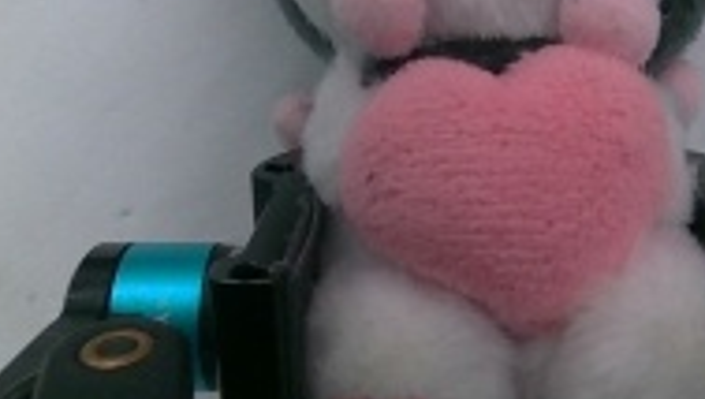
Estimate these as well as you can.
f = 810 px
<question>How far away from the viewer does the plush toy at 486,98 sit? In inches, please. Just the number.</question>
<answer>2.8</answer>
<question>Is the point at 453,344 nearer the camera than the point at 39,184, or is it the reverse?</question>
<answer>point at 453,344</answer>
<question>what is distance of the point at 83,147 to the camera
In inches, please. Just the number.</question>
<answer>5.2</answer>
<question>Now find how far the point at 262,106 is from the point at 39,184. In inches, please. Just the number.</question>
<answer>1.5</answer>
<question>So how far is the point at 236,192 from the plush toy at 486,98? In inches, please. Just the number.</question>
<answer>2.6</answer>
